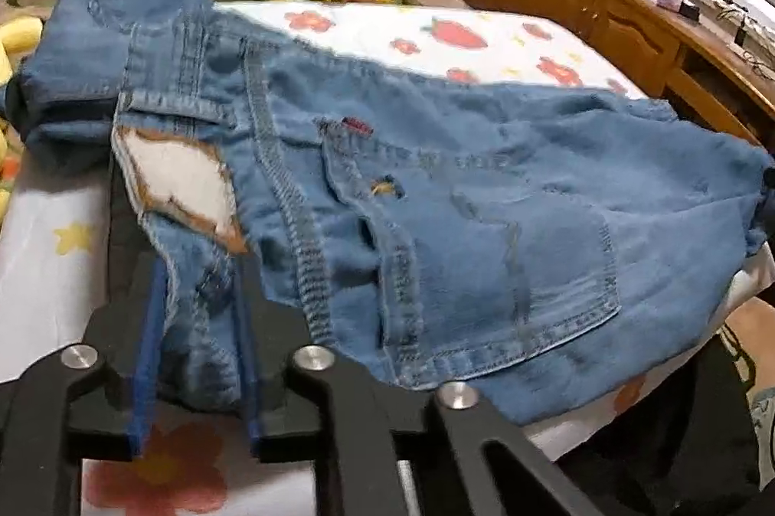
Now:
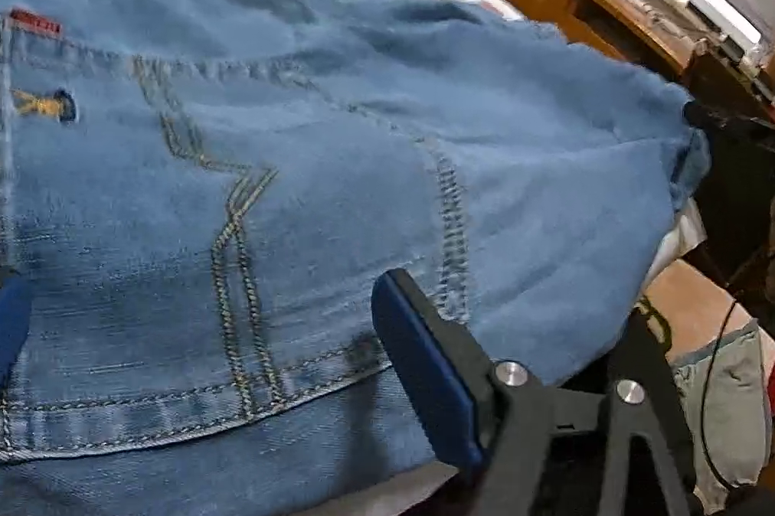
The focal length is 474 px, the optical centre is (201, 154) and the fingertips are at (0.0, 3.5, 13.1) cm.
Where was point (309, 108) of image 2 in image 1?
[520, 188]
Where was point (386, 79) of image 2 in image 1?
[558, 163]
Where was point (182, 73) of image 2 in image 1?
[447, 164]
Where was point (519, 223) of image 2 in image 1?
[645, 257]
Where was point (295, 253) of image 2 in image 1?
[537, 269]
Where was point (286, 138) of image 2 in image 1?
[518, 207]
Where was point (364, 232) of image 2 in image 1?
[567, 260]
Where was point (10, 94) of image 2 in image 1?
[363, 180]
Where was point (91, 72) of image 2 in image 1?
[397, 162]
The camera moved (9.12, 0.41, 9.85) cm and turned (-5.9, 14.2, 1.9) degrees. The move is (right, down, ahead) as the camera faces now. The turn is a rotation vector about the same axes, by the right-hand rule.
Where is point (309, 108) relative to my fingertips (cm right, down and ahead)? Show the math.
In image 1: (520, 188)
Lens distortion: too large to triangulate
Depth ≈ 19.4 cm
Right of the camera = (x - centre x) * depth / focal length = (309 - 201) * 19.4 / 474 = 4.4 cm
Down from the camera = (y - centre y) * depth / focal length = (108 - 154) * 19.4 / 474 = -1.9 cm
From the fingertips = (right, down, depth) - fingertips = (4.4, -1.9, 19.4) - (0.0, 3.5, 13.1) = (4.4, -5.4, 6.3) cm
Between the fingers? no
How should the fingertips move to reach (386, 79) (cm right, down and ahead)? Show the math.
In image 1: (558, 163)
Lens distortion: too large to triangulate
Depth ≈ 22.9 cm
Right of the camera ≈ 9.5 cm
Down from the camera ≈ -3.9 cm
From the fingertips = (right, down, depth) - fingertips = (9.5, -3.9, 22.9) - (0.0, 3.5, 13.1) = (9.5, -7.4, 9.8) cm
Between the fingers? no
